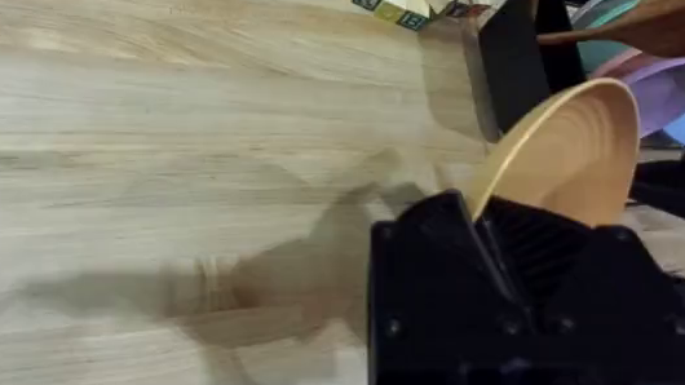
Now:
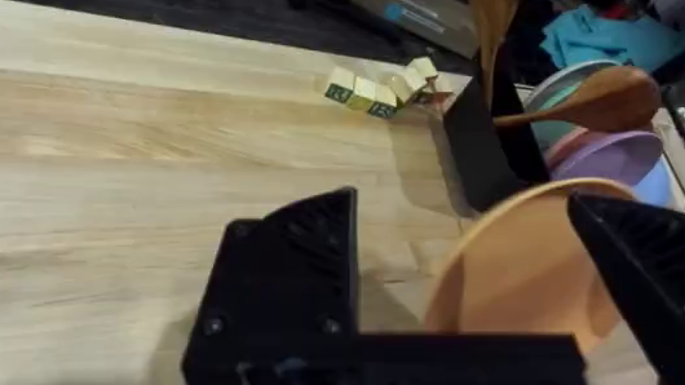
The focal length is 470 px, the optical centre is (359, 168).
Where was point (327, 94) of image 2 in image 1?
[354, 0]
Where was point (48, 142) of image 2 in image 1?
[53, 36]
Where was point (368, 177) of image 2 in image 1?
[393, 94]
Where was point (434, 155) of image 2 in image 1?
[465, 74]
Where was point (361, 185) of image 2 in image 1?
[385, 102]
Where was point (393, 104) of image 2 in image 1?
[425, 14]
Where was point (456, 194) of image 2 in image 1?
[485, 116]
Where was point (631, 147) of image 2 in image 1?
[682, 76]
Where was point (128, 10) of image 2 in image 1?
out of view
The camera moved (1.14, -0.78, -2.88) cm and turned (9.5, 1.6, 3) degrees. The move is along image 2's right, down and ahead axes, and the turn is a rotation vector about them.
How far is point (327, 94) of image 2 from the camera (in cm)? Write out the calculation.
In image 1: (354, 0)
Lens distortion: small
Corrected for the turn = (354, 0) rotated by (-9.5, -1.6, -3) degrees = (335, 84)
Parallax in y = 84 − 94 = -10 px
Pixels from centre = 84 − 168 = -84 px
Depth = (focal length × move down − pixels from centre × move ahead) / parallax = (470 × (-0.78) − (-84) × (-2.88)) / (-10) = (-366.6 − 241.92) / (-10) = -608.52 / (-10) = 60.9 cm
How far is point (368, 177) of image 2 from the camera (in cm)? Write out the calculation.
In image 1: (393, 94)
Lens distortion: small
Corrected for the turn = (393, 94) rotated by (-9.5, -1.6, -3) degrees = (378, 171)
Parallax in x = 378 − 368 = 10 px
Pixels from centre = 378 − 359 = 19 px
Depth = (focal length × move right − pixels from centre × move ahead) / parallax = (470 × 1.14 − 19 × (-2.88)) / 10 = (535.8 − (-54.72)) / 10 = 590.52 / 10 = 59.1 cm
